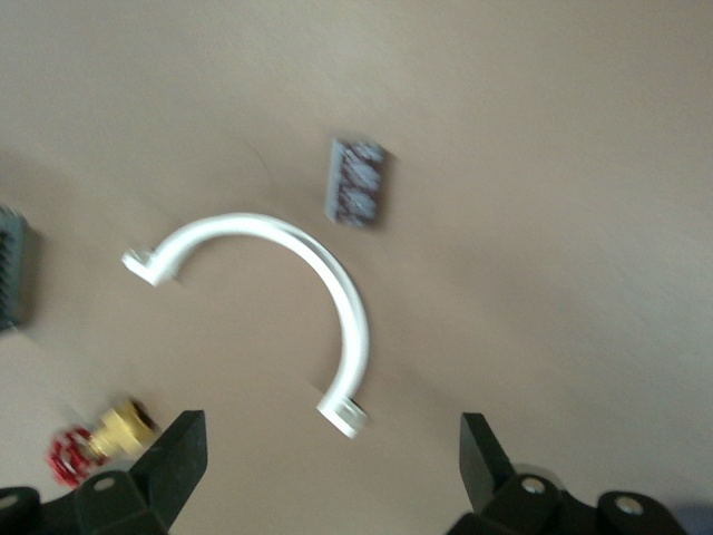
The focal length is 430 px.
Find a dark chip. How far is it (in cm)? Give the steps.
Position in the image: (359, 182)
Edge pixels: (349, 225), (360, 141)
Apparent size = √((360 − 349)² + (225 − 141)²) = 85 px
Actual size ≈ 4.8 cm
Depth = focal length × actual size ÷ apparent size = 430 × 4.8 ÷ 85 = 24.3 cm
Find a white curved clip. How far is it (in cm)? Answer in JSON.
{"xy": [324, 264], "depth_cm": 26.9}
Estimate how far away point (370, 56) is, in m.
0.255
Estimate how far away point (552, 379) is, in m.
0.278
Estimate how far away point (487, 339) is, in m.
0.281
